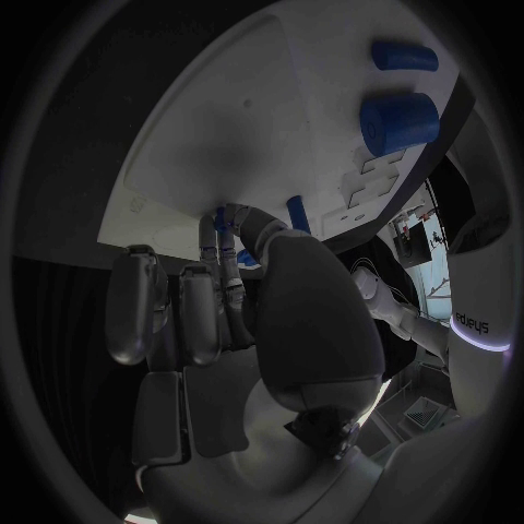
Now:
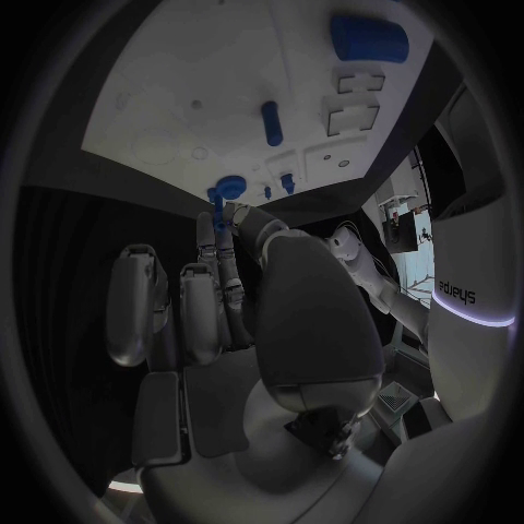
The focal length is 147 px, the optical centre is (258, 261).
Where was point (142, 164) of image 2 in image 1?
[164, 249]
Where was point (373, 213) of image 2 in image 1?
[384, 233]
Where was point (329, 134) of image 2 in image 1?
[349, 207]
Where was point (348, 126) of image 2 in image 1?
[368, 196]
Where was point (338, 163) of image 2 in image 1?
[354, 218]
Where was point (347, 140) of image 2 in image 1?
[364, 200]
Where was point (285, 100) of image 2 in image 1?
[309, 190]
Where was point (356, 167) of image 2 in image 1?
[370, 215]
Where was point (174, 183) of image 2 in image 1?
[195, 258]
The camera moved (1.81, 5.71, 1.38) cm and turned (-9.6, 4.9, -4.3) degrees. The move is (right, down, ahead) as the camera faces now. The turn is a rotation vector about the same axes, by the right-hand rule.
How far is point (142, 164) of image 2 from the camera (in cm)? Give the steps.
Same point in image 1: (164, 249)
Lens distortion: too large to triangulate
Depth ≈ 15.5 cm
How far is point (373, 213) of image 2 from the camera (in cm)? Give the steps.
Same point in image 1: (384, 233)
Lens distortion: too large to triangulate
Depth ≈ 130.6 cm
